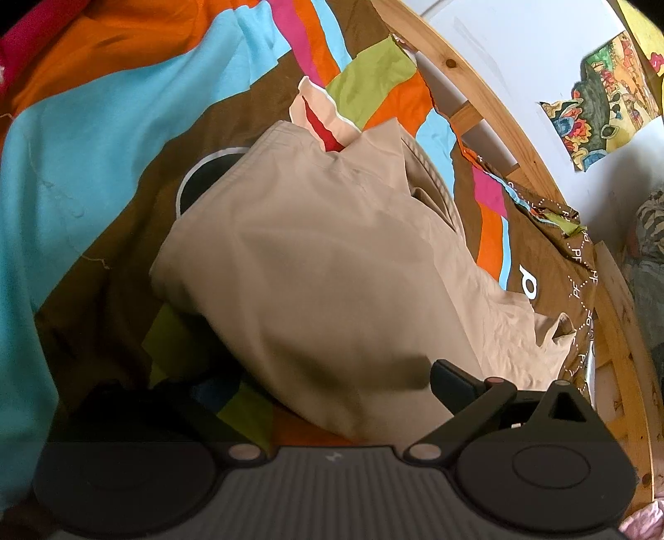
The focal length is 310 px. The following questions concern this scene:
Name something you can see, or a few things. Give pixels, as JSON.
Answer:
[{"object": "tan trousers", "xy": [333, 266]}, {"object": "striped quilt", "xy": [82, 137]}, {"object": "wooden bed rail", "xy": [613, 316]}]

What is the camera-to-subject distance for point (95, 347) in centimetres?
9.7

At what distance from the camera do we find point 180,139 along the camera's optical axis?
0.138 meters

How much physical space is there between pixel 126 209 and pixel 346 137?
0.264 metres

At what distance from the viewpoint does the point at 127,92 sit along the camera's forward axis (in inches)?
3.78

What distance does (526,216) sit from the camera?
56.1 cm

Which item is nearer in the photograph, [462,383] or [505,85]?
[462,383]

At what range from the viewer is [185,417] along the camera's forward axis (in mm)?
73

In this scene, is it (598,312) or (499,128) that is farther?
(598,312)

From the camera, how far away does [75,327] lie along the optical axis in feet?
0.284

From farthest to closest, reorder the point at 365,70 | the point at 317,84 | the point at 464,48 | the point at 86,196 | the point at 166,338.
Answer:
1. the point at 464,48
2. the point at 365,70
3. the point at 317,84
4. the point at 166,338
5. the point at 86,196

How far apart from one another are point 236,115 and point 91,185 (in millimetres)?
116

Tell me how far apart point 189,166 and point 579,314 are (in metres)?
0.711

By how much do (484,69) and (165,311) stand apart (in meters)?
0.701

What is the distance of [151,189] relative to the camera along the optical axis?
5.04 inches

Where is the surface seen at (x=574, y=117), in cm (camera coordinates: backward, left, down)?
(-47.9, -56.8, -40.9)

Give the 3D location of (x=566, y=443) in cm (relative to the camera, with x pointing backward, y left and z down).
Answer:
(-5.1, -5.5, 3.6)

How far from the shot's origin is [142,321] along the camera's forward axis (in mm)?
116
